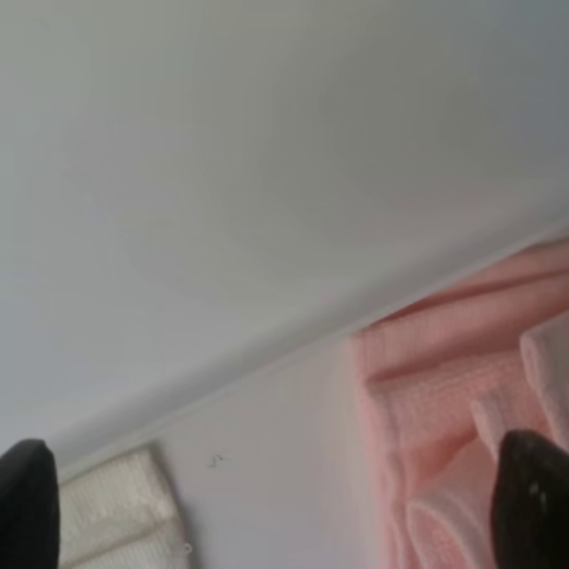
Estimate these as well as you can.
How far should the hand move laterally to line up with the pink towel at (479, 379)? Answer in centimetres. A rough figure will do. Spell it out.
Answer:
seven centimetres right
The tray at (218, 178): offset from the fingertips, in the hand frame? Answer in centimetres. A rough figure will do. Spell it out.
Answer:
one centimetre left, three centimetres up, nine centimetres forward
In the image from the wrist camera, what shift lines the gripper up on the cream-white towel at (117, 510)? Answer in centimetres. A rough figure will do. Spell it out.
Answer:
four centimetres left, seven centimetres down
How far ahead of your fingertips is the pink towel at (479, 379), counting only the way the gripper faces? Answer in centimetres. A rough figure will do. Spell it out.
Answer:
nine centimetres
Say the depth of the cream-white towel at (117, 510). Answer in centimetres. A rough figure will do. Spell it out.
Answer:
twenty-one centimetres
